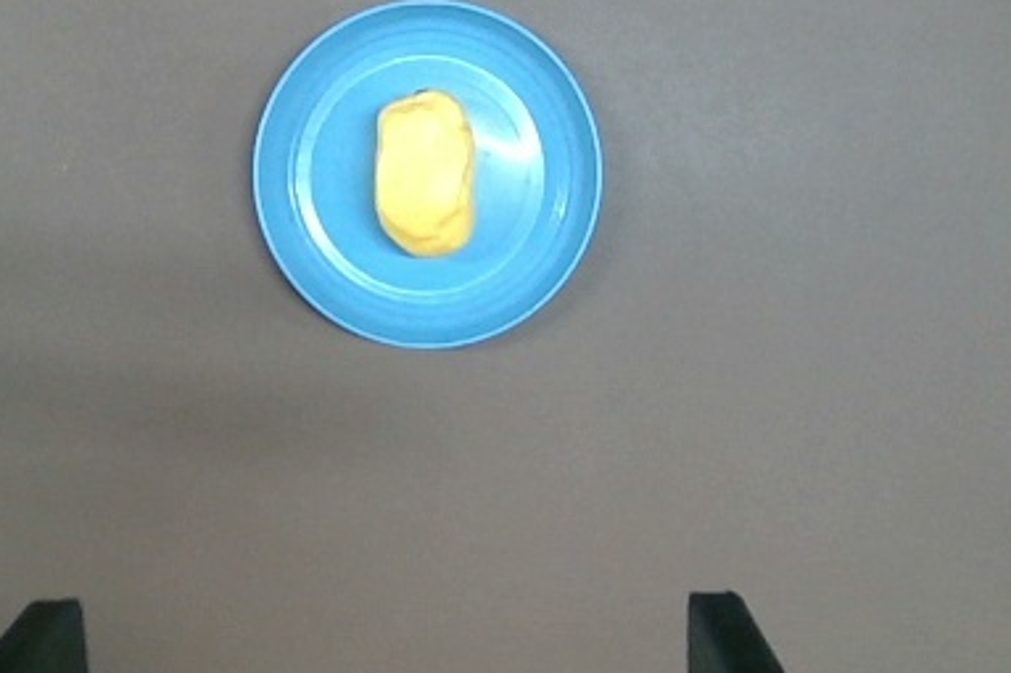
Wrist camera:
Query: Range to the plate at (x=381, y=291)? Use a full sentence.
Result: The plate at (x=381, y=291) is at a depth of 23.5 inches.
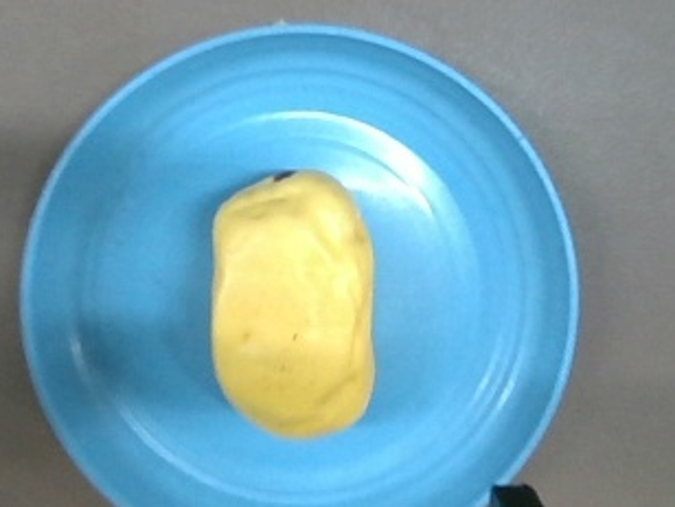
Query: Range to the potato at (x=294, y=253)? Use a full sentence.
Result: The potato at (x=294, y=253) is at a depth of 10.8 inches.
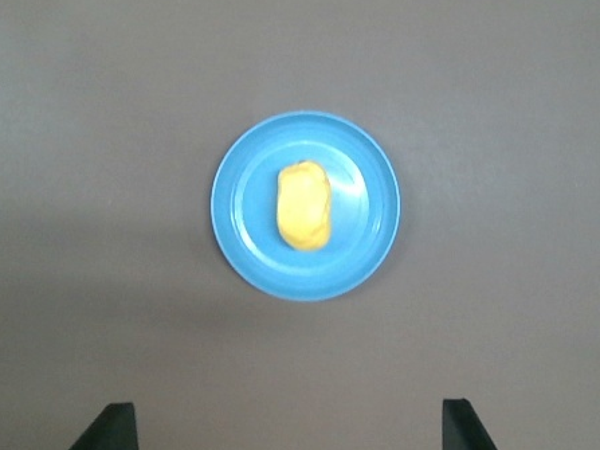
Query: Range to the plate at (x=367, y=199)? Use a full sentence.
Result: The plate at (x=367, y=199) is at a depth of 22.1 inches.
